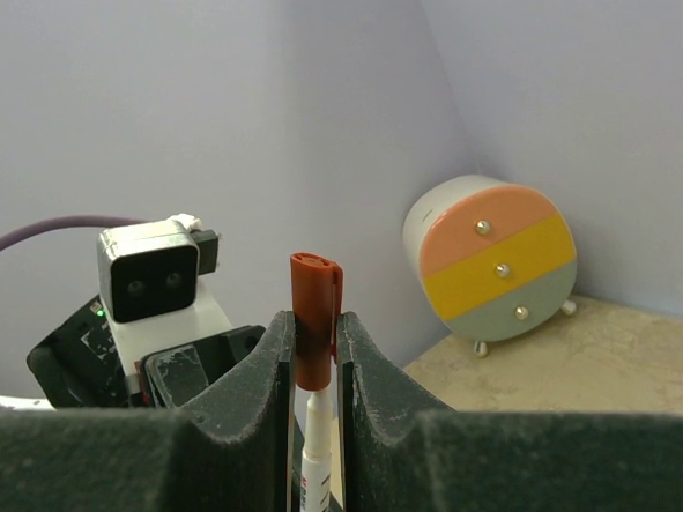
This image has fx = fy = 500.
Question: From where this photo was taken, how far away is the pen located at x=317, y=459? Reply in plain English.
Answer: 16.4 cm.

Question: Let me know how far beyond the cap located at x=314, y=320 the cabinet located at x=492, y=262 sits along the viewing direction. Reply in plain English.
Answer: It's 60.9 cm deeper.

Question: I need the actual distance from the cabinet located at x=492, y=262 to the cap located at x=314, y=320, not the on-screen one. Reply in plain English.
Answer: Best guess: 65.1 cm.

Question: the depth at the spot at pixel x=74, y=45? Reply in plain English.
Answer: The camera is 65.5 cm from the spot at pixel x=74, y=45.

